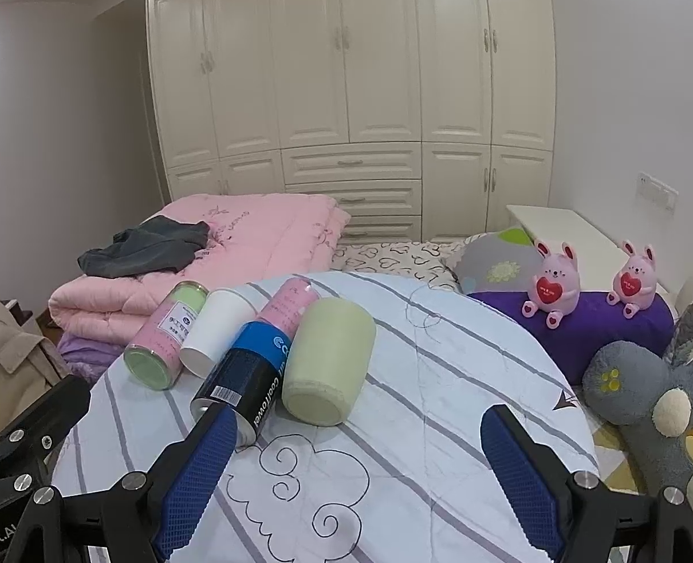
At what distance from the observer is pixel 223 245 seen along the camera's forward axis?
1.158m

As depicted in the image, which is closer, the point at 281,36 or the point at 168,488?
the point at 168,488

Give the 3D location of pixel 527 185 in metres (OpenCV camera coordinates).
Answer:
(1.068, -0.595, 1.868)

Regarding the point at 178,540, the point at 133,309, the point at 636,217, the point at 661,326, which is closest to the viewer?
the point at 178,540

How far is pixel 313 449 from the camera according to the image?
10.91 inches

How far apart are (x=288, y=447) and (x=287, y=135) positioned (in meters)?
1.915

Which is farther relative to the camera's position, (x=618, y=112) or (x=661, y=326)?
(x=618, y=112)

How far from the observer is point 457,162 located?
6.146ft

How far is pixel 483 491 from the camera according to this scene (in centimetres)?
22.2

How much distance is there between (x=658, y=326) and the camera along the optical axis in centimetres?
57.1

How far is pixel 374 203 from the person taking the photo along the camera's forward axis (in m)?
2.042

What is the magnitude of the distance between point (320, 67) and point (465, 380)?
1.891 meters

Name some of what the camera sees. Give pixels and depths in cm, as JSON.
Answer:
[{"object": "white cup", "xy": [217, 331], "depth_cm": 36.0}]

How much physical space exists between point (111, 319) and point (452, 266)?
49.86 inches

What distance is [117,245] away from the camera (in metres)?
1.083

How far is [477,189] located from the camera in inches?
75.82

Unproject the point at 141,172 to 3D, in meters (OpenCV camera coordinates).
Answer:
(-2.131, -1.183, 3.133)

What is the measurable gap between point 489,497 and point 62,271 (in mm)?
3155
